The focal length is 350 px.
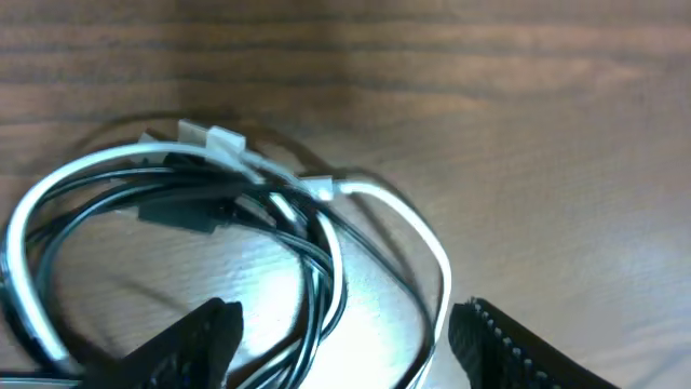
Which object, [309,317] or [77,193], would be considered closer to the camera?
[77,193]

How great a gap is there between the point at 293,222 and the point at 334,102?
2.15 inches

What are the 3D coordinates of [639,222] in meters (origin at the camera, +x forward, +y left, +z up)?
(0.200, -0.168, -0.016)

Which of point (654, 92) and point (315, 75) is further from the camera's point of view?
point (654, 92)

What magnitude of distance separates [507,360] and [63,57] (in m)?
0.17

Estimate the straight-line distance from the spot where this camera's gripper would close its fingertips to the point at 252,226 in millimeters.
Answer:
70

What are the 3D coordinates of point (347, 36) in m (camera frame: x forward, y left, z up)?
(0.147, 0.000, 0.067)

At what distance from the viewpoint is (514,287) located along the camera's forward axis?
19.0 cm

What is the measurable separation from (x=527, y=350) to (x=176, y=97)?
0.14m

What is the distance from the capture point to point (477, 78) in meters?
0.16

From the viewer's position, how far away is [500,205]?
17.8 cm

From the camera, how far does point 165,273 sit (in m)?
0.15

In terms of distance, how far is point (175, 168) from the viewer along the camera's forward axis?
0.449 ft

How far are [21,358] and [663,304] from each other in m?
0.34

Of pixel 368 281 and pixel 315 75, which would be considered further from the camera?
pixel 368 281

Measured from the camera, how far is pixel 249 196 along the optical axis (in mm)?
143

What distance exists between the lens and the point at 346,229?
162mm

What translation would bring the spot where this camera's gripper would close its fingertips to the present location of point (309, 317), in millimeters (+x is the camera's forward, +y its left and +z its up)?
(68, 17, -23)

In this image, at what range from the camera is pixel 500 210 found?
0.18 metres

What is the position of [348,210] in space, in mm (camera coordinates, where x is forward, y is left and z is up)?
(162, 0, -7)

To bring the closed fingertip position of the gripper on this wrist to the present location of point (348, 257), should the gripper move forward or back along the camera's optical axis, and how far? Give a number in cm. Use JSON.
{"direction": "forward", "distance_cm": 7.1}

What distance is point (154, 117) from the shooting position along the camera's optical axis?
137mm

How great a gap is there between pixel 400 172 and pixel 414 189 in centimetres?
1.1

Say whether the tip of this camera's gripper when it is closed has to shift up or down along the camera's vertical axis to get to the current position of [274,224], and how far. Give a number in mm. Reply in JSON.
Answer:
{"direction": "up", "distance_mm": 21}

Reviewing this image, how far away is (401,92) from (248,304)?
11.8 centimetres
